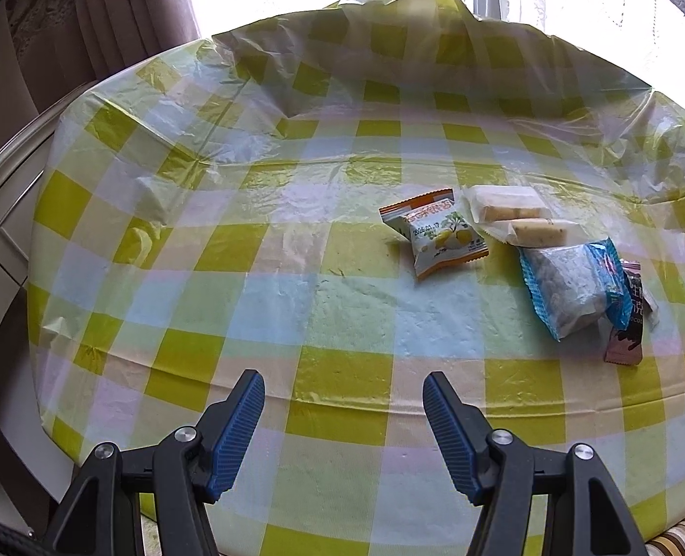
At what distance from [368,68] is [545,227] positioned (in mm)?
381

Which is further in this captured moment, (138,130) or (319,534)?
(138,130)

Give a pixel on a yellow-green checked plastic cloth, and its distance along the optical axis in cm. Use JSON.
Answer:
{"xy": [299, 302], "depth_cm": 20.5}

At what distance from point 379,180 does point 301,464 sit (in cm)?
24.8

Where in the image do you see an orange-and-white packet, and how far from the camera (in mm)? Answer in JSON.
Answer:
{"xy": [434, 233], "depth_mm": 195}

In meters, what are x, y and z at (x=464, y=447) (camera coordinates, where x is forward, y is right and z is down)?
(0.069, 0.034, 0.046)

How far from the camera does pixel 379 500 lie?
0.125 metres

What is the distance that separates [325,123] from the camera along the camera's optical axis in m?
0.380

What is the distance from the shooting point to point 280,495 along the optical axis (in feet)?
0.426

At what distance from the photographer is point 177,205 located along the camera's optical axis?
292 mm

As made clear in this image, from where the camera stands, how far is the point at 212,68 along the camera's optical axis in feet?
1.147

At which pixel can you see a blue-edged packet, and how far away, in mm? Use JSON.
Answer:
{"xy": [571, 287], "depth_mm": 153}

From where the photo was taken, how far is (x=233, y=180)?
31.3cm

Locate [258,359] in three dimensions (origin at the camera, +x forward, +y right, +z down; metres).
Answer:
(0.182, -0.054, 0.051)

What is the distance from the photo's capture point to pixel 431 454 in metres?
0.137

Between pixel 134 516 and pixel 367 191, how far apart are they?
27.9 centimetres

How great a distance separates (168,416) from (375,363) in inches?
5.56

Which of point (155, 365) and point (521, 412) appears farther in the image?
point (155, 365)

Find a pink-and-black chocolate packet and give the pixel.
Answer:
(631, 338)

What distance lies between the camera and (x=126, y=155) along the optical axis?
25.6 cm

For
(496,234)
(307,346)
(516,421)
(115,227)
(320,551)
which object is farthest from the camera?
(115,227)
